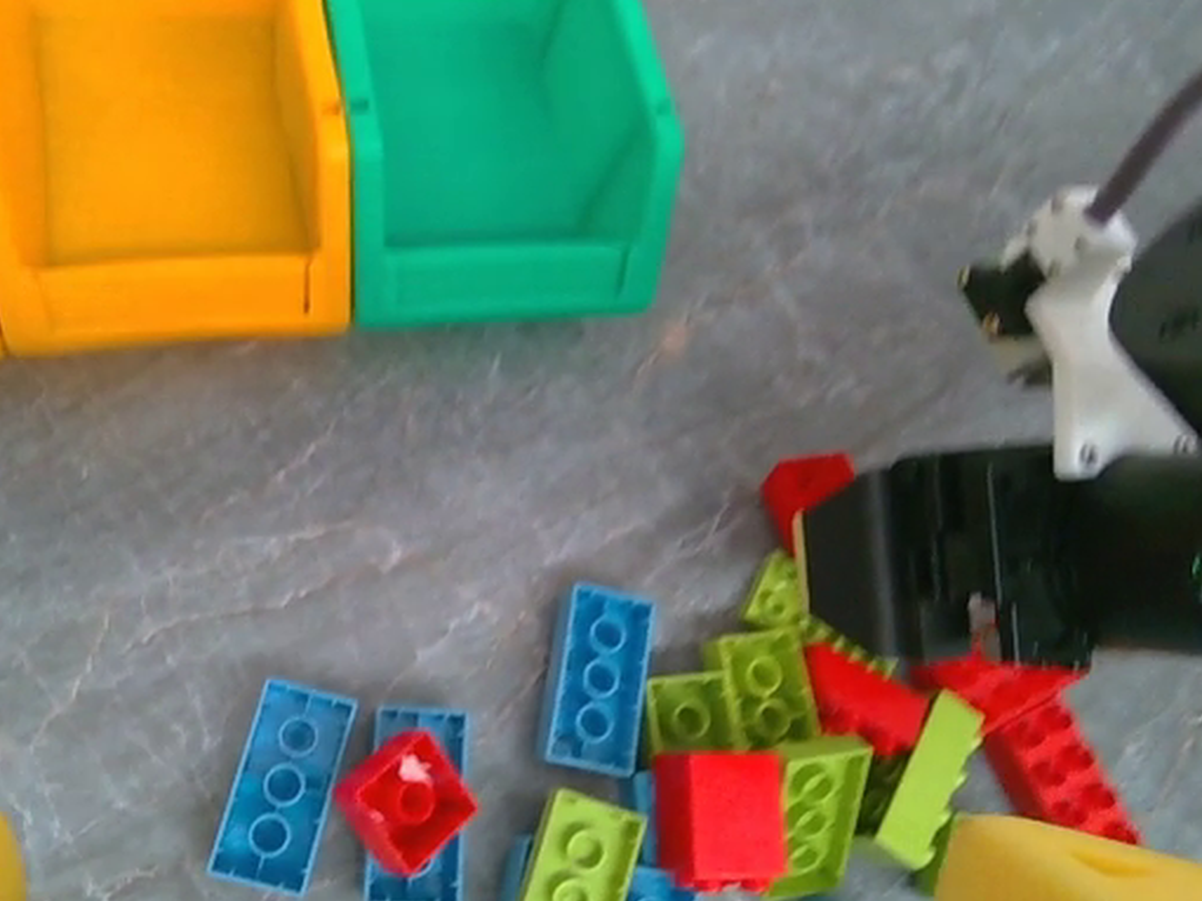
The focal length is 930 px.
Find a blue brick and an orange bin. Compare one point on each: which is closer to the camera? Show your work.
Blue brick: at (271, 829), depth ≈ 30.1 cm
Orange bin: at (151, 135), depth ≈ 38.1 cm
Depths: 30.1 < 38.1
Closer: blue brick
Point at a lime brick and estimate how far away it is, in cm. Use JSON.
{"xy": [579, 873], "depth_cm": 29.8}
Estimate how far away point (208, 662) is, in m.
0.33
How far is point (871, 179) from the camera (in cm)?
45.3
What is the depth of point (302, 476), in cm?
35.5
